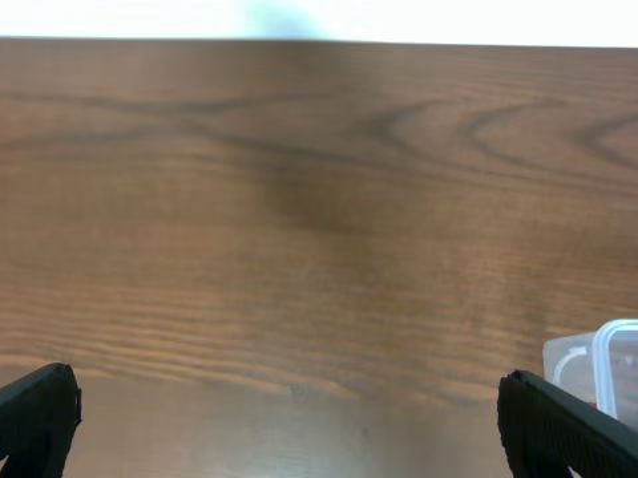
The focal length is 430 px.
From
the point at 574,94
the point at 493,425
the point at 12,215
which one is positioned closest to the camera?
the point at 493,425

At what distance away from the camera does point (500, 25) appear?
0.425 m

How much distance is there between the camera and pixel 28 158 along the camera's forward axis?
419mm

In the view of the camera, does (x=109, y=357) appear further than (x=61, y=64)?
No

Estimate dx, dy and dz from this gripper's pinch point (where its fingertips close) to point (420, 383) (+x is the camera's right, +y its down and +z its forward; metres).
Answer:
(0.092, 0.087, 0.272)

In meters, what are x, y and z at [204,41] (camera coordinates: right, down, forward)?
(-0.124, -0.212, 0.455)

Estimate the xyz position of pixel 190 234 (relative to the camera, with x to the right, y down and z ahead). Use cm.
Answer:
(-12.1, -0.4, 39.9)

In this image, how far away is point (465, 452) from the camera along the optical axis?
1.160 feet

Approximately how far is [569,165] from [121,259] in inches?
16.92

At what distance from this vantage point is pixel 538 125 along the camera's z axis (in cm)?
42.9

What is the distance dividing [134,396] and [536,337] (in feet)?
1.140

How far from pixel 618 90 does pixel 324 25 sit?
0.970 ft

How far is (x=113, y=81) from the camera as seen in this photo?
1.449ft

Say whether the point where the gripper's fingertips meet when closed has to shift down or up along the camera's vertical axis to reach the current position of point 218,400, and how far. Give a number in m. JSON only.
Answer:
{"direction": "down", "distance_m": 0.104}

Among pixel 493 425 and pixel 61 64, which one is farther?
pixel 61 64

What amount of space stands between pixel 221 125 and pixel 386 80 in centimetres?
17.3

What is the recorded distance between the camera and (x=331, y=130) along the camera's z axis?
0.427 metres

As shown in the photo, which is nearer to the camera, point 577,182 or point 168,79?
point 577,182

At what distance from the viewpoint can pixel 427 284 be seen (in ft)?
1.275

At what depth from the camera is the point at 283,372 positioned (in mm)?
368

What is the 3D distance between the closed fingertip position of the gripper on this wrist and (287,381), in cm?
28.6

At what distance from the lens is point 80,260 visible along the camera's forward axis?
1.285ft

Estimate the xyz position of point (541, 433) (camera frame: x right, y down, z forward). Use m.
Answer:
(0.041, 0.036, 0.083)

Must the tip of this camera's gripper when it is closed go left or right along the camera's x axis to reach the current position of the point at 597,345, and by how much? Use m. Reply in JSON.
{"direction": "right", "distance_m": 0.182}

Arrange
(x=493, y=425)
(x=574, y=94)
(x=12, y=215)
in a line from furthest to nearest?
(x=574, y=94) > (x=12, y=215) > (x=493, y=425)

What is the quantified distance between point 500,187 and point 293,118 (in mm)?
208

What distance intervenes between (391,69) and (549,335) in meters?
0.290
